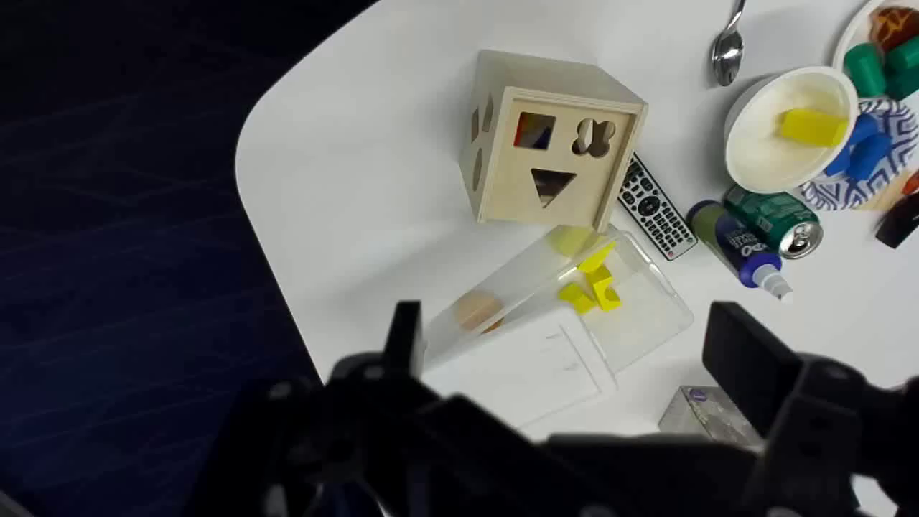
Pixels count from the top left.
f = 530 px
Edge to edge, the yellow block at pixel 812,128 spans 1.6 inches.
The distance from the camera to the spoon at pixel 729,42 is 23.7 inches.
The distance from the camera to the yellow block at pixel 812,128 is 24.5 inches.
